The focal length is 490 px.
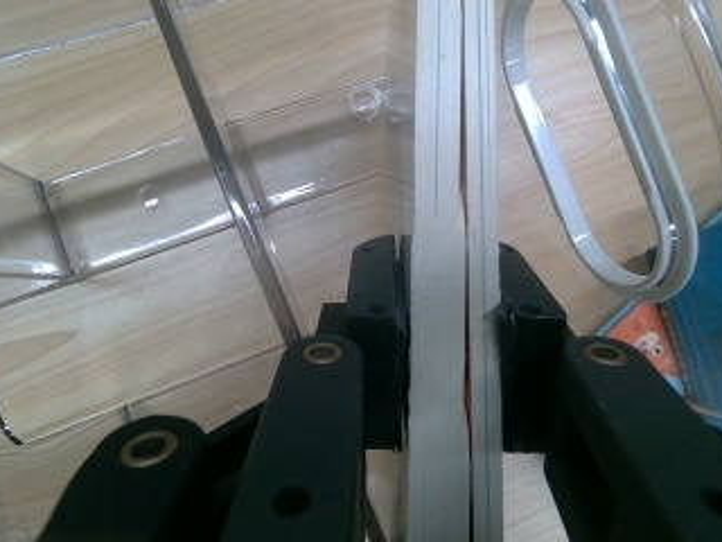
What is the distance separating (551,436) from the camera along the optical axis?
7.7cm

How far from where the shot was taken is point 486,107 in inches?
3.09

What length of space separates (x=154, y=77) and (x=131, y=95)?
0.012m

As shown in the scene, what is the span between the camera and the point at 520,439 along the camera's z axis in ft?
0.267

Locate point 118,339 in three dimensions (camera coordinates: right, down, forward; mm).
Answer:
(-100, 29, 207)

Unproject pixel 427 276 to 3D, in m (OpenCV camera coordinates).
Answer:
(0.010, 0.001, 0.075)

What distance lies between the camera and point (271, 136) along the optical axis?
0.218 meters

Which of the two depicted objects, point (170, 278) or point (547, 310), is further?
point (170, 278)

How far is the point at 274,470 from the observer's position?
0.053 meters

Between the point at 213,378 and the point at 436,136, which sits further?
the point at 213,378

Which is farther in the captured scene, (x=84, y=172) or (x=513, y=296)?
(x=84, y=172)

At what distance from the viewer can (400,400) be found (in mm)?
81

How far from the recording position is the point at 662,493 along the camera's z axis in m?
0.047

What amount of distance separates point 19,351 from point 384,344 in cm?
19.0

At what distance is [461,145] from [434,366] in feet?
0.114

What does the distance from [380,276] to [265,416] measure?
0.128 feet

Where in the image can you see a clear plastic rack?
(134, 215)

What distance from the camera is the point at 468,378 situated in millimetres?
75
